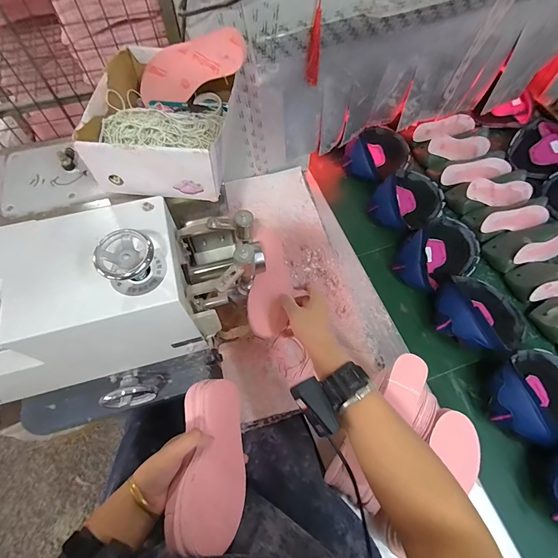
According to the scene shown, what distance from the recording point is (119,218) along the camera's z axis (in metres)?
0.445

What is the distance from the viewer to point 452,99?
0.864 metres

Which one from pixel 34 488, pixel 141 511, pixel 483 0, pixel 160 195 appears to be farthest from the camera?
pixel 34 488

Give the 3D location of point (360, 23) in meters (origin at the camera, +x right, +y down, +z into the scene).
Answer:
(0.147, -0.467, 0.600)

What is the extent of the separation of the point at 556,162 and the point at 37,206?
4.104ft

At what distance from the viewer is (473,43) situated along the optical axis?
2.384 ft

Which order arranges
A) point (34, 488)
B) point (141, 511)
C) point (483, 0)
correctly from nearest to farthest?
point (141, 511), point (483, 0), point (34, 488)

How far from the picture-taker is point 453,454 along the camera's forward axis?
499 mm

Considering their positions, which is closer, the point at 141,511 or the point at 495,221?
the point at 141,511

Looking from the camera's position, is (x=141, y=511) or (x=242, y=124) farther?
(x=242, y=124)

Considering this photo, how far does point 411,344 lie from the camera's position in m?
0.693

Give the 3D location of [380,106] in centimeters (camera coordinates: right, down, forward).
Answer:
(24.4, -41.8, 79.6)

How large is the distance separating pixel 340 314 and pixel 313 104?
45.3 cm

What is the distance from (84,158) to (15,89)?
48.9 centimetres

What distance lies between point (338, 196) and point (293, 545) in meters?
0.788

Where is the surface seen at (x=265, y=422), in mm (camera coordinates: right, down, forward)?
(-25, 260, 577)

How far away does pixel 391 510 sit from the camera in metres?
0.344

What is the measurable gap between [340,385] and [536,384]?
0.495m

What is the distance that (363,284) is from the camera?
2.347 feet

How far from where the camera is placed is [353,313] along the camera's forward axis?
2.197 ft

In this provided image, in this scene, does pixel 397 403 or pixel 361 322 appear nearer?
pixel 397 403

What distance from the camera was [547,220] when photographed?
80.4cm

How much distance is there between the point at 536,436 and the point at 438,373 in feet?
0.569
